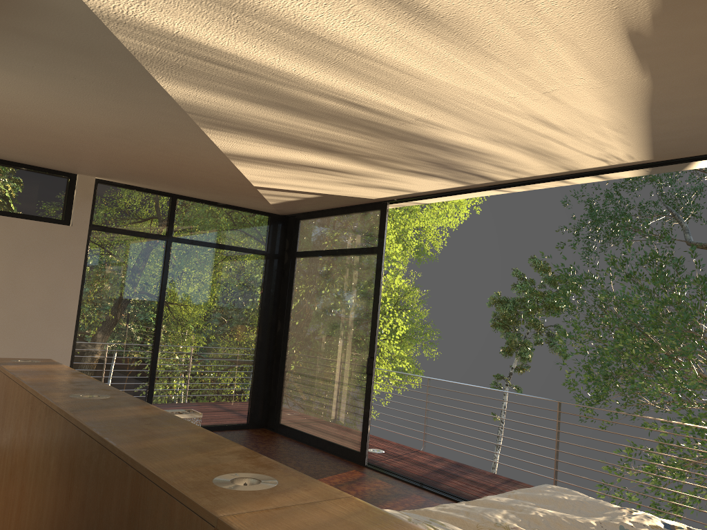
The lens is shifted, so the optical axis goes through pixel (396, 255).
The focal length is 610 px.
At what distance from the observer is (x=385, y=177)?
4188mm

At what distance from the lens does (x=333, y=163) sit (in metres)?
3.50

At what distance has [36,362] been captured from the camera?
325 cm

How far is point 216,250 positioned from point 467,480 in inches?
141

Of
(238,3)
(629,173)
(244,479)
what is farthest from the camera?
(244,479)

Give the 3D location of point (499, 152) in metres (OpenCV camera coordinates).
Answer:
(0.56, -0.56, 3.31)

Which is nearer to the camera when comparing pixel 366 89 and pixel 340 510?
pixel 340 510

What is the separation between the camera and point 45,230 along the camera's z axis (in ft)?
18.2

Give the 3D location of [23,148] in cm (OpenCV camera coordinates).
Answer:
(-257, -74, 421)

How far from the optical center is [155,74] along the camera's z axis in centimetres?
175

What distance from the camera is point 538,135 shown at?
2.86 meters

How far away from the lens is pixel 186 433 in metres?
1.79

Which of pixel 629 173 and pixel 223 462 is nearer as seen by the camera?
pixel 223 462

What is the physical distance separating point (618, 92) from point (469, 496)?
147 inches

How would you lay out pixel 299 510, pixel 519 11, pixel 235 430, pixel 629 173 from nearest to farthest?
pixel 299 510 → pixel 519 11 → pixel 629 173 → pixel 235 430

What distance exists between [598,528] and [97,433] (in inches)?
74.3

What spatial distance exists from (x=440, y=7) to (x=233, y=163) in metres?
2.25

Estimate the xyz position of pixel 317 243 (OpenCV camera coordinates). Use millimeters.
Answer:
(-860, -139, 6706)

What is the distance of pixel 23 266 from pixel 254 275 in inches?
91.3

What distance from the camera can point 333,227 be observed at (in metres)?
6.52

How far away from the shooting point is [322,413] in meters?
6.23

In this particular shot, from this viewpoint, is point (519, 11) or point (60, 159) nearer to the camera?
point (519, 11)

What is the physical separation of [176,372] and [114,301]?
38.7 inches
